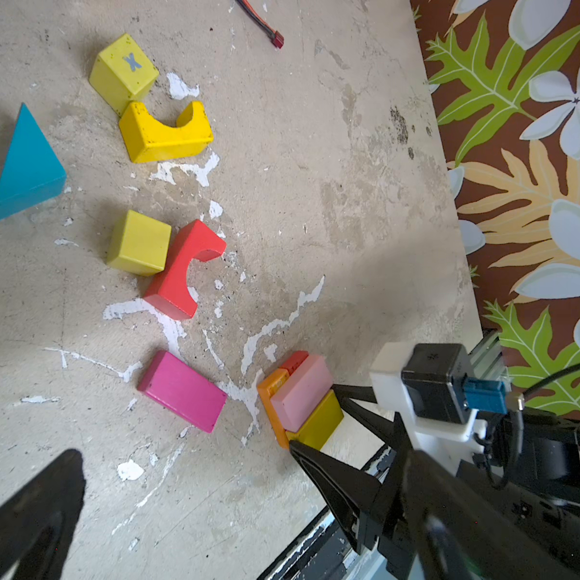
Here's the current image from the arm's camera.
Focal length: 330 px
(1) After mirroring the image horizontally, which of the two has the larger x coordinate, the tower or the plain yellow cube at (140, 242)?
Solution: The plain yellow cube
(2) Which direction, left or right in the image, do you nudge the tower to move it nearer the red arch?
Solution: Left
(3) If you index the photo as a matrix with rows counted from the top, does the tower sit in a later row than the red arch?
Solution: Yes
